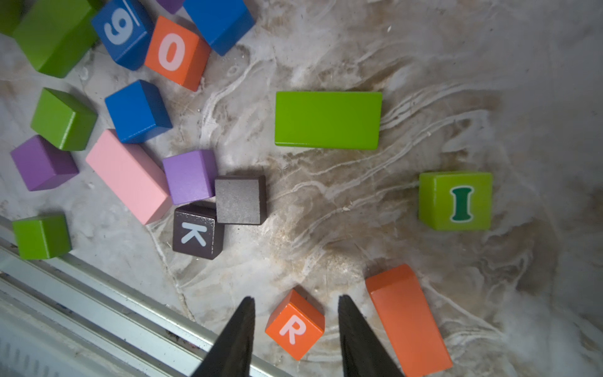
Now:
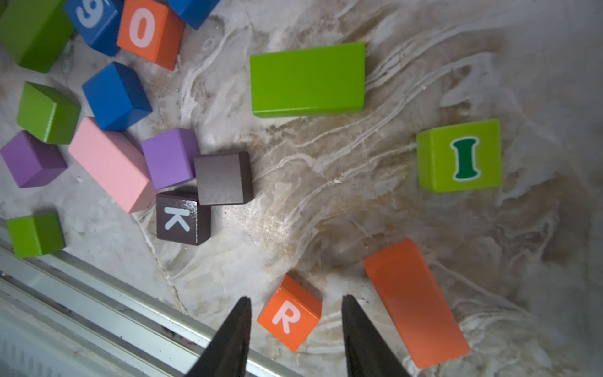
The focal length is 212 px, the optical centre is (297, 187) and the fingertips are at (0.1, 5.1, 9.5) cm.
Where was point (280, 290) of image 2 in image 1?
[288, 305]
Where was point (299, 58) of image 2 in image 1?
[323, 100]
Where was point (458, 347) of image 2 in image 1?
[442, 360]
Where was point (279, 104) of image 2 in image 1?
[301, 139]
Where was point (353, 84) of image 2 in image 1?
[369, 129]
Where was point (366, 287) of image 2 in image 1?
[366, 304]
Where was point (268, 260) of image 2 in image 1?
[277, 275]
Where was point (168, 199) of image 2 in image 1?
[186, 215]
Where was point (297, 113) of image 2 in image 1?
[315, 146]
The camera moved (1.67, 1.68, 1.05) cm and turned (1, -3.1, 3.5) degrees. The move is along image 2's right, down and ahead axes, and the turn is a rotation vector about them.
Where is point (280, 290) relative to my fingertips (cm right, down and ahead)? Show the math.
In image 1: (288, 305)
Lens distortion: small
Without the rotation = (288, 305) rotated by (-1, 3.1, -3.5) degrees = (307, 310)
Parallax in x = 307 - 280 = 27 px
Pixels from centre = 307 - 297 = 10 px
Depth = (focal length * move right - pixels from centre * move ahead) / parallax = (212 * 1.67 - 10 * 1.05) / 27 = (354.04 - 10.5) / 27 = 343.54 / 27 = 12.7 cm
Right of the camera: about -1.0 cm
Down from the camera: about 5.8 cm
Offset = (right, down, depth) - fingertips = (-1.0, 5.8, 12.7) - (0.1, 5.1, 9.5) = (-1.1, 0.7, 3.2) cm
Would the fingertips close on that exact spot? no
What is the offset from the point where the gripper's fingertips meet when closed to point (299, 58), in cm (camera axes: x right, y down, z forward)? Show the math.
In image 1: (323, 100)
Lens distortion: small
Without the rotation = (323, 100) rotated by (-1, 3.1, -3.5) degrees = (329, 102)
Parallax in y = 102 - 58 = 44 px
Pixels from centre = 102 - 187 = -85 px
Depth = (focal length * move down - pixels from centre * move ahead) / parallax = (212 * 1.68 - (-85) * 1.05) / 44 = (356.16 - (-89.25)) / 44 = 445.41 / 44 = 10.1 cm
Right of the camera: about 0.1 cm
Down from the camera: about -5.7 cm
Offset = (right, down, depth) - fingertips = (0.1, -5.7, 10.1) - (0.1, 5.1, 9.5) = (0.0, -10.8, 0.6) cm
Would the fingertips close on that exact spot? no
